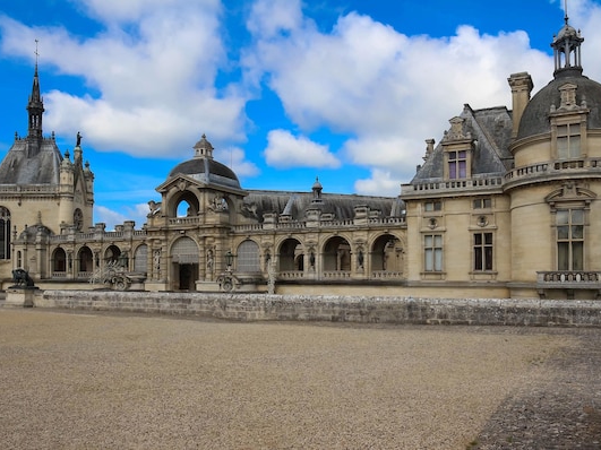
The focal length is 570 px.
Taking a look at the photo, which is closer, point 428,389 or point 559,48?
point 428,389

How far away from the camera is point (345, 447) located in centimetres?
745

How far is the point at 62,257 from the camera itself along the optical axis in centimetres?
5325

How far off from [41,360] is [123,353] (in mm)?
2086

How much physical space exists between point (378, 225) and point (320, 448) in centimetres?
2706

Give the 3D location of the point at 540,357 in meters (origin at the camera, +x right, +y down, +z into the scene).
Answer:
(5.73, 3.18, 13.58)

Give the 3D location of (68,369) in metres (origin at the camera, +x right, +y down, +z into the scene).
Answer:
(-5.39, 3.35, 13.13)

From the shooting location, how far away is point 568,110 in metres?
24.5

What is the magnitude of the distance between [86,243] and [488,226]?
3471cm

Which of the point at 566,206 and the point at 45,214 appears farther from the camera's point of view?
the point at 45,214

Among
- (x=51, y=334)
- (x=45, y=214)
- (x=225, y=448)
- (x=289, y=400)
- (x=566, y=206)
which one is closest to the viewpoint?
(x=225, y=448)

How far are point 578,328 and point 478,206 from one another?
1064 cm

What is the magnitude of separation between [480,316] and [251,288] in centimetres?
1900

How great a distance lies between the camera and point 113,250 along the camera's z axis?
157 ft

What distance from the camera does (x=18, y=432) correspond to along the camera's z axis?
822 centimetres

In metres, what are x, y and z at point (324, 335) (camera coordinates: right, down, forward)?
(0.79, 3.66, 18.77)

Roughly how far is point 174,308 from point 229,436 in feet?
65.8

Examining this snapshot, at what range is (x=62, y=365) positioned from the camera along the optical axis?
13561mm

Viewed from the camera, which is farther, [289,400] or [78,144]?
[78,144]

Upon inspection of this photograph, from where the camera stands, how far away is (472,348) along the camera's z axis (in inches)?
596

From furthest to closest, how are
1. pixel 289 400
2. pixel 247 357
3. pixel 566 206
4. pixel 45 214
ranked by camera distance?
pixel 45 214 > pixel 566 206 > pixel 247 357 > pixel 289 400

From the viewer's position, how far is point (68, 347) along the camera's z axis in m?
16.6

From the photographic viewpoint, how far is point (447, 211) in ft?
94.2
